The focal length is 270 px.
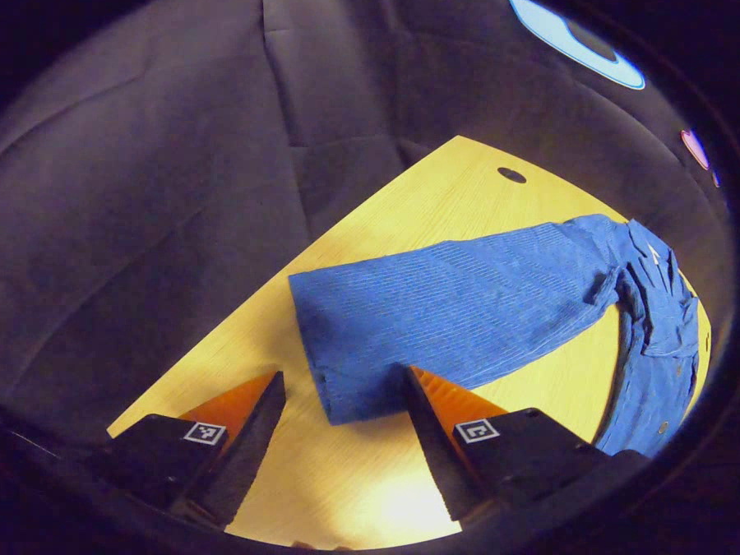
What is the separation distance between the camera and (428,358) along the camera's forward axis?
175 mm

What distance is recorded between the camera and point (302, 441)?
5.23 inches

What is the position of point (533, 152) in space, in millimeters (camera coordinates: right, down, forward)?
(356, -296, 421)

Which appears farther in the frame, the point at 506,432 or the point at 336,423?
the point at 336,423

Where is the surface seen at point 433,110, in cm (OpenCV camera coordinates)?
(15.3, -41.6, 46.2)

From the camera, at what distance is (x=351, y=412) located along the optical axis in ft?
0.484

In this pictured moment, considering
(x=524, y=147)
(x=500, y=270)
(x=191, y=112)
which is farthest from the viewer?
(x=524, y=147)

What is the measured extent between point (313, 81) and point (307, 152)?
187 mm

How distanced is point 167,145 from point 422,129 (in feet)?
1.770

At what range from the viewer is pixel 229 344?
17.6 cm

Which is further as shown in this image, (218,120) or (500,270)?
(218,120)

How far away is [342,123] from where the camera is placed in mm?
489

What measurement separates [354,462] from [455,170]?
40.4cm

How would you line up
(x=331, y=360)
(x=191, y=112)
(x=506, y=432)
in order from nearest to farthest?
(x=506, y=432) < (x=331, y=360) < (x=191, y=112)

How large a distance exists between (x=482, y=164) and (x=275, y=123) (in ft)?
1.296

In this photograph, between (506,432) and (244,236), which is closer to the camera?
(506,432)

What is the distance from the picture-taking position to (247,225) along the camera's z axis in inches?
20.95

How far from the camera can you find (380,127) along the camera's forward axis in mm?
539

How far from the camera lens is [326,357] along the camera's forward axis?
0.173 m

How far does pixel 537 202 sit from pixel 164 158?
0.610 m

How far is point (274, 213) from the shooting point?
55.8 cm

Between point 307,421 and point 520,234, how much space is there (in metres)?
0.291

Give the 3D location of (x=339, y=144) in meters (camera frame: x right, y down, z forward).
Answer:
(-0.063, -0.345, 0.528)
